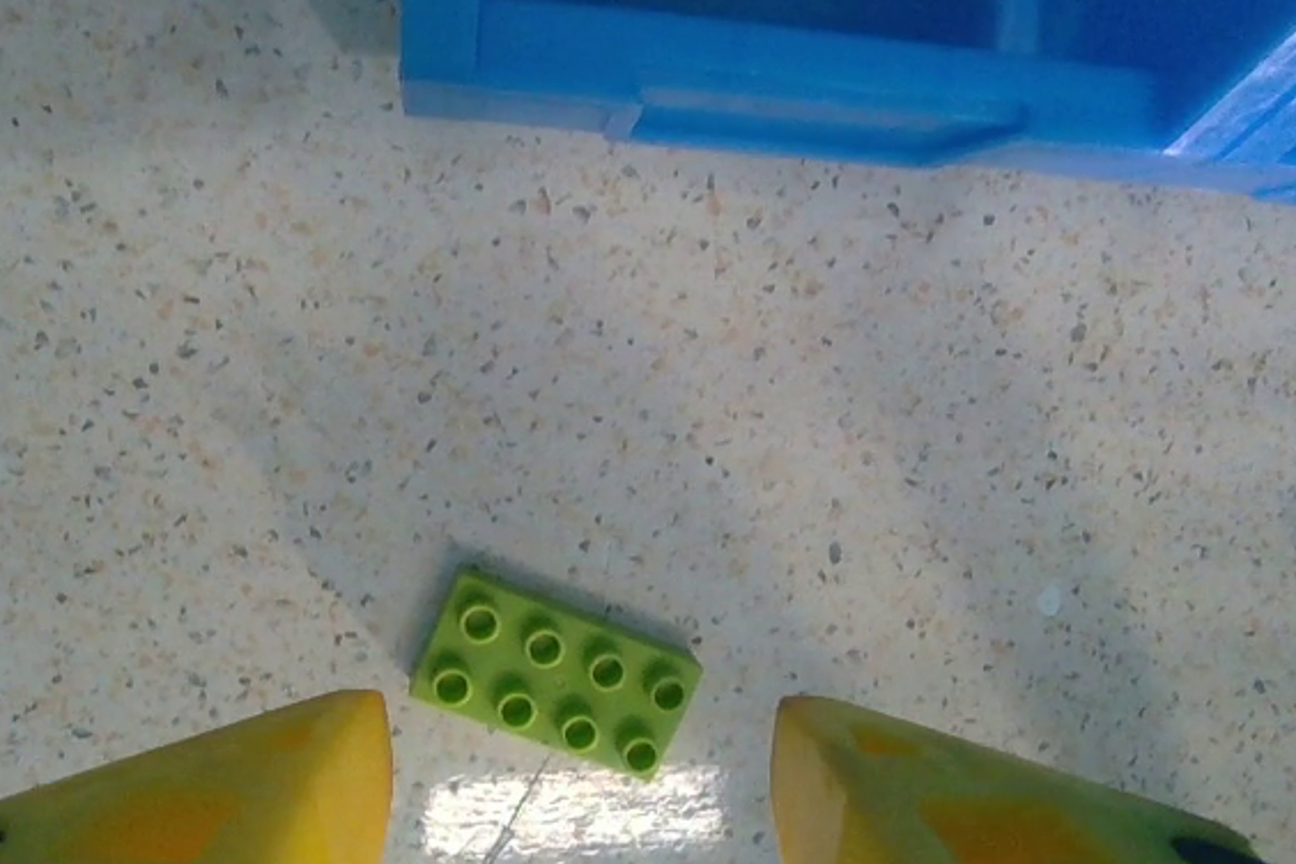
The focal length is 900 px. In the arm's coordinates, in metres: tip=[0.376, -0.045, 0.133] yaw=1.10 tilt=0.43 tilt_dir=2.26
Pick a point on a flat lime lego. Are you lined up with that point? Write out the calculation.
Flat lime lego: pixel (557, 674)
Spot straight below the gripper: (490, 517)
Gap right in the picture ≈ 0.014 m
Gap up in the picture ≈ -0.036 m
Picture right, in the arm's axes = (cos(yaw), sin(yaw)) = (cos(1.10), sin(1.10)) = (0.454, 0.891)
Picture up, in the arm's axes = (-sin(yaw), cos(yaw)) = (-0.891, 0.454)
Move = gap right * picture right + gap up * picture up = 0.014 * (0.454, 0.891) + (-0.036) * (-0.891, 0.454) = (0.038, -0.004) m
New position = tip + move = (0.376, -0.045) + (0.038, -0.004) = (0.414, -0.049) m
Length of the move = sqrt(0.038^2 + (-0.004)^2) = 0.038 m
Lined up (within 0.02 m)? 0.038 >= 0.02, so no
